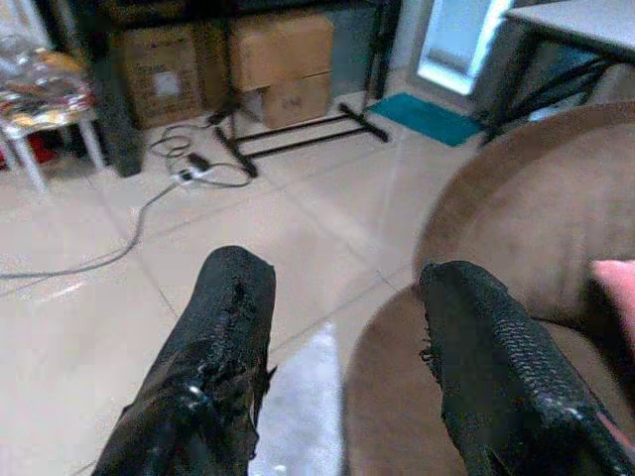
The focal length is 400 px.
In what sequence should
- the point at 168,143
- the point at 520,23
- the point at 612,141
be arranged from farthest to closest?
the point at 168,143, the point at 520,23, the point at 612,141

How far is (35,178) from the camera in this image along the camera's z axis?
1.304 metres

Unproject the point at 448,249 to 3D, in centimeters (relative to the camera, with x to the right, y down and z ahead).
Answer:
(18.9, 2.0, 57.8)

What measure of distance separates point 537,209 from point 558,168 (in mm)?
61

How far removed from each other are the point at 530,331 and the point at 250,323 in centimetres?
4.7

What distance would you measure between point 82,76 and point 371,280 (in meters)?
1.076

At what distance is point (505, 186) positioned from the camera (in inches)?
21.33

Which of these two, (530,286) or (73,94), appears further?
(73,94)

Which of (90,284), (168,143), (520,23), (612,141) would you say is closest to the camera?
(612,141)

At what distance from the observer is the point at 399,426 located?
511mm

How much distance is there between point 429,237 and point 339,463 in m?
0.333

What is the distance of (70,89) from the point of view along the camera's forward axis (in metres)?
1.197

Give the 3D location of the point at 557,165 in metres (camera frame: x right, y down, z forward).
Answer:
(0.320, -0.095, 0.535)

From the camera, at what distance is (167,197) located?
4.463ft

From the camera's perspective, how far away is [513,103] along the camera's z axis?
3.010ft

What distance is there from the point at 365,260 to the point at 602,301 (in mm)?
678

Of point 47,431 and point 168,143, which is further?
point 168,143

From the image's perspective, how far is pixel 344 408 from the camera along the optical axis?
57.9 centimetres

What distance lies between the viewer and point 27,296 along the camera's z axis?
1049 millimetres

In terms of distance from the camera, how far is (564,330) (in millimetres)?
631

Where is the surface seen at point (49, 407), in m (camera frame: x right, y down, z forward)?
(-0.574, 0.365, 0.854)

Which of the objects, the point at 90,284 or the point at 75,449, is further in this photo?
the point at 90,284

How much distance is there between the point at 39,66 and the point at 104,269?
1.966ft
